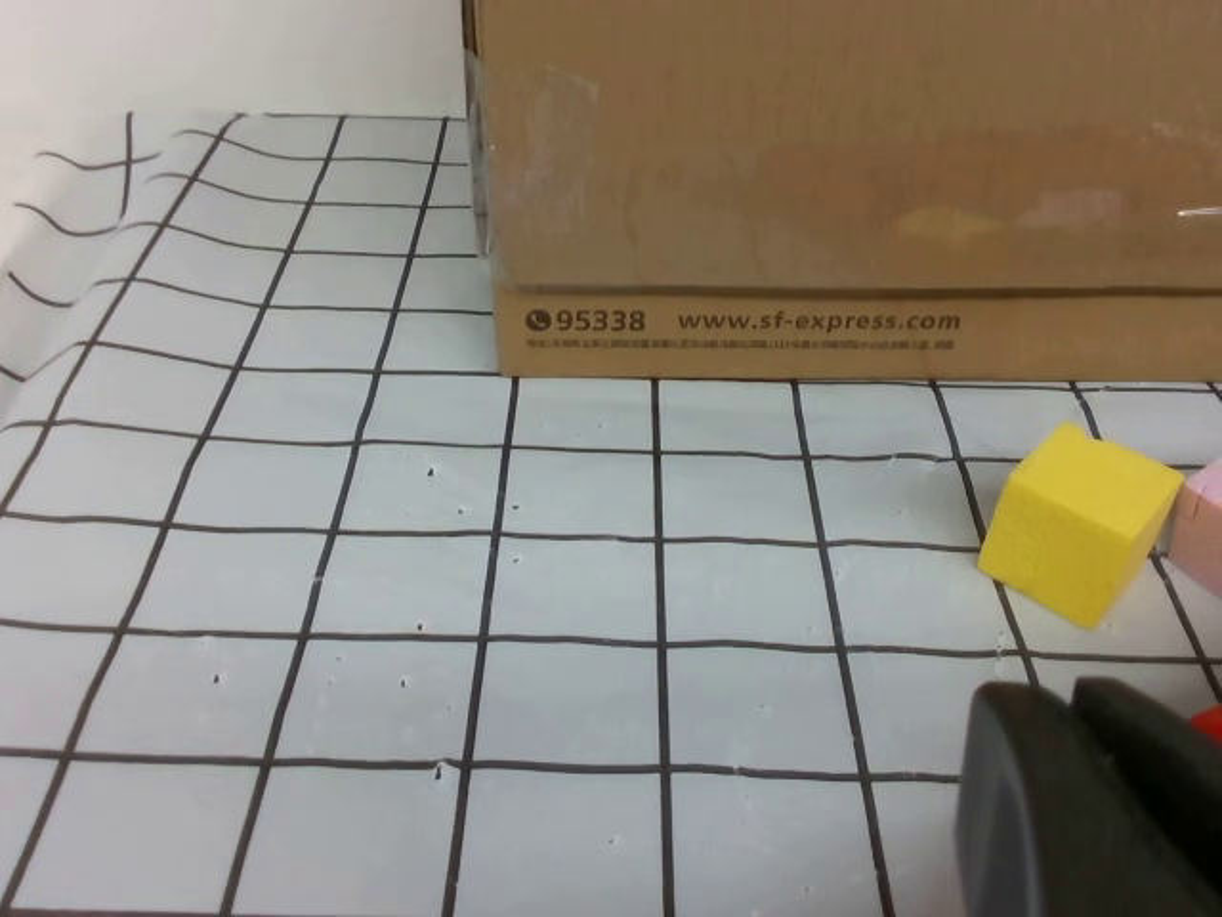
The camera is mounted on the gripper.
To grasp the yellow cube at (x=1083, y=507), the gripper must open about 4.6 cm.
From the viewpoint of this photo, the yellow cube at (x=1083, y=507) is 32.3 cm away.
